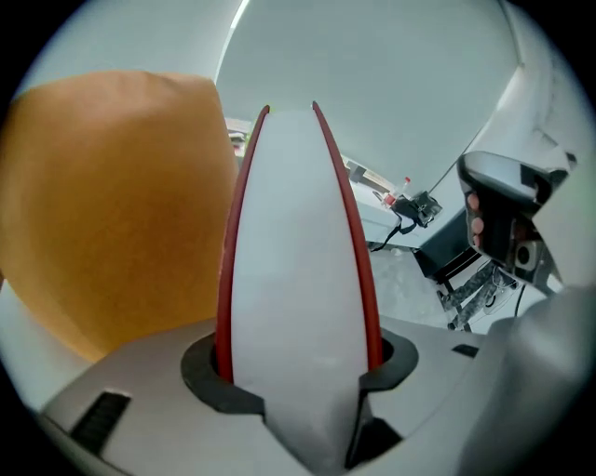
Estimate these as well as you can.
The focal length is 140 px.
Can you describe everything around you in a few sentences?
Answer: My gripper, with its red edges, points ahead, and a large, plain orange-brown object fills much of the left side. On the right, someone's fingers are wrapped around a grey and black device. Further back there is a white surface with some small items on it, including a black device with a strap, and a pale wall behind.
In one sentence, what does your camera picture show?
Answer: It shows a fisheye view past a red-edged gripper, with a big orange-brown object on the left and a hand holding a device on the right.
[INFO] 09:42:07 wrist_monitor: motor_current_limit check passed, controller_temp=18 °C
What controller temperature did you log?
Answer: The controller temperature logged was 18 °C.
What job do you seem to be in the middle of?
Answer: Unclear, perhaps handling the orange-brown object
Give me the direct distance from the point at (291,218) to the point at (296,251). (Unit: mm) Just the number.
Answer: 19
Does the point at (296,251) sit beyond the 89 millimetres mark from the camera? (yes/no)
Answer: no
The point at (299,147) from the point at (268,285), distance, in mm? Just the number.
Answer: 97
